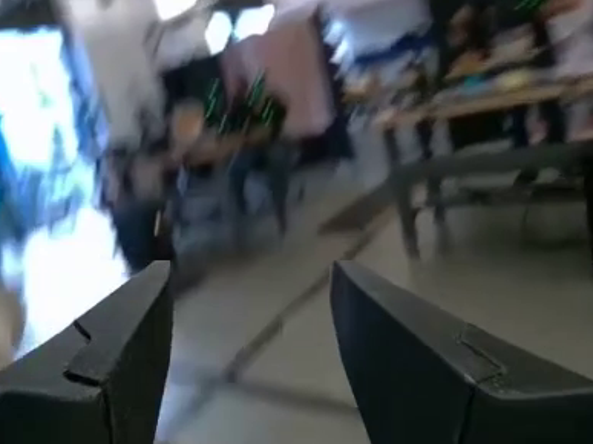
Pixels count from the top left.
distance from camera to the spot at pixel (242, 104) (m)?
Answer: Roughly 3.710 metres.
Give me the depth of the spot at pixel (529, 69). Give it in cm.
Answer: Roughly 249.2 centimetres.
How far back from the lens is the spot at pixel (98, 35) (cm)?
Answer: Roughly 431.9 centimetres.
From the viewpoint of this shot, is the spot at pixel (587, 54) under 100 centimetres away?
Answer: Nope.
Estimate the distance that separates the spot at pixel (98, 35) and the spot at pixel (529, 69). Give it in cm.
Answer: Roughly 357.2 centimetres.
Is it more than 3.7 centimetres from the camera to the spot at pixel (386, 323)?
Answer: Yep.
